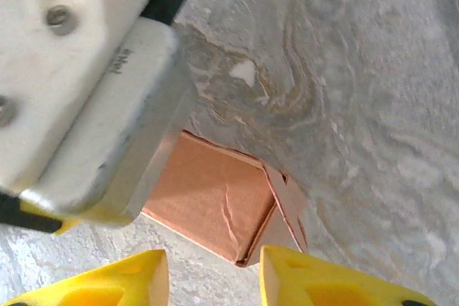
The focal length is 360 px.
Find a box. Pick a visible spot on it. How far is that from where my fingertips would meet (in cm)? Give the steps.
Where the fingertips would meet: at (214, 265), depth: about 9.3 cm
Box: at (220, 197), depth: about 14.9 cm
Forward = object depth - fingertip depth = 14.9 - 9.3 = 5.6 cm
Right of the fingertips: about 0.3 cm
Down from the fingertips: about -0.7 cm
Straight-line distance = sqrt(forward^2 + right^2 + down^2) = sqrt(5.6^2 + 0.3^2 + (-0.7)^2) = 5.7 cm
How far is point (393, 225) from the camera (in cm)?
21.5
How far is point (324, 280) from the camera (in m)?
0.071
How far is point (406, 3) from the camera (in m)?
0.243
